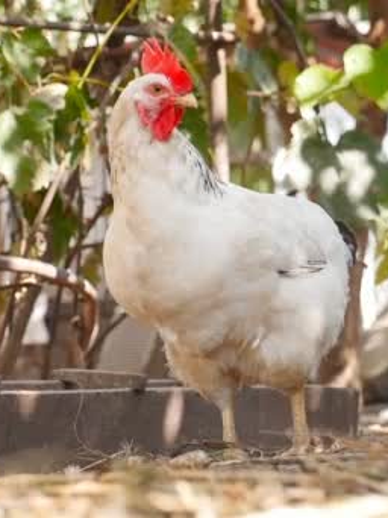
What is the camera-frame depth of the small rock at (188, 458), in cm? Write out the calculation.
Opposite edges: (168, 462), (212, 458)
Physical size across the view ≈ 11.3 cm
Size in the image = √((212 - 168)² + (462 - 458)²) = 44 px
Focal length ≈ 1340 px
Distance = focal length × physical size / size in the image = 1340 × 11.3 / 44 = 344.1 cm
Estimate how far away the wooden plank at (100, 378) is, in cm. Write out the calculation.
Opposite edges: (53, 377), (147, 381)
Physical size across the view ≈ 31.8 cm
Size in the image = √((147 - 53)² + (381 - 377)²) = 94 px
Distance = focal length × physical size / size in the image = 1340 × 31.8 / 94 = 453.3 cm
